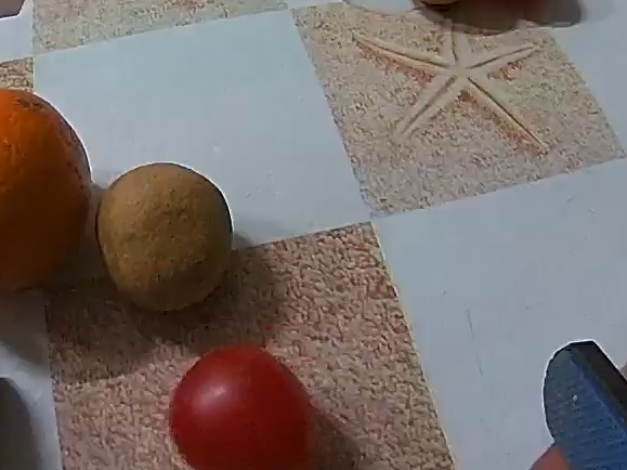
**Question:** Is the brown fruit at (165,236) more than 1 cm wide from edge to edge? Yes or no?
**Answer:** Yes

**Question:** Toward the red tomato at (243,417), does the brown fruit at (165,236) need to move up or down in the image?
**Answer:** Down

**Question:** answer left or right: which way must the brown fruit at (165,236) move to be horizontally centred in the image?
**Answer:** Right

